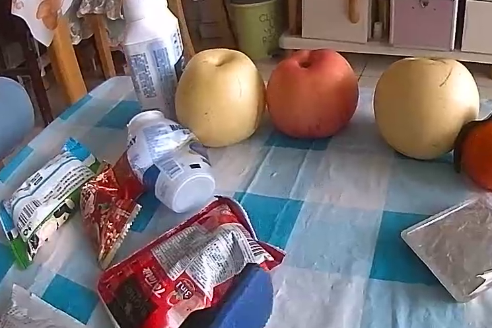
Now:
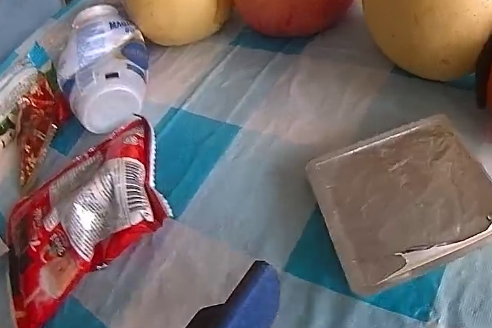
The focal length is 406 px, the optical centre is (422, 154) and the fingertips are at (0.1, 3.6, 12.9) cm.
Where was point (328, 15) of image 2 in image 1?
[342, 121]
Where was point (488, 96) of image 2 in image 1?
[462, 164]
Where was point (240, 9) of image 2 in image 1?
[275, 118]
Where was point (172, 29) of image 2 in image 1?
[222, 133]
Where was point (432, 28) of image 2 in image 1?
[427, 127]
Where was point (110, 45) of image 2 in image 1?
[174, 144]
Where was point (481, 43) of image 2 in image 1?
[456, 133]
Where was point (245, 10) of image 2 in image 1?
[281, 119]
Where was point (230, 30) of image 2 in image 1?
[261, 134]
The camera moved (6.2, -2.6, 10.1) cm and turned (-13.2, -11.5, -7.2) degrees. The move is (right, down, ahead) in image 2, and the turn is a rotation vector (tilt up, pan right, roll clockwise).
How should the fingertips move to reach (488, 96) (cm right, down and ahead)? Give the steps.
Match in image 1: (462, 164)
Lens distortion: small
Corrected for the turn = (462, 164) rotated by (13.2, 11.5, 7.2) degrees = (553, 78)
Shift in x = 553 - 488 = 65 px
Pixels from centre = 553 - 422 = 131 px
Depth = (focal length × move right - pixels from centre × move ahead) / shift = (406 × 6.2 - 131 × 10.1) / 65 = (2517.2 - 1323.1) / 65 = 1194.1 / 65 = 18.4 cm
Right of the camera = (x - centre x) × depth / focal length = (488 - 422) × 18.4 / 406 = 3.0 cm
Down from the camera = (y - centre y) × depth / focal length = (96 - 154) × 18.4 / 406 = -2.6 cm
From the fingertips = (right, down, depth) - fingertips = (3.0, -2.6, 18.4) - (0.1, 3.6, 12.9) = (2.9, -6.2, 5.5) cm
Would the fingertips close on that exact spot? no
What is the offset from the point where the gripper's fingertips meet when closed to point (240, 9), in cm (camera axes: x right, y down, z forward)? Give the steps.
Match in image 1: (275, 118)
Lens distortion: too large to triangulate
Depth by eye ≈ 21.2 cm
Right of the camera ≈ -10.8 cm
Down from the camera ≈ -8.5 cm
From the fingertips = (right, down, depth) - fingertips = (-10.8, -8.5, 21.2) - (0.1, 3.6, 12.9) = (-10.9, -12.1, 8.3) cm
Would the fingertips close on that exact spot? no
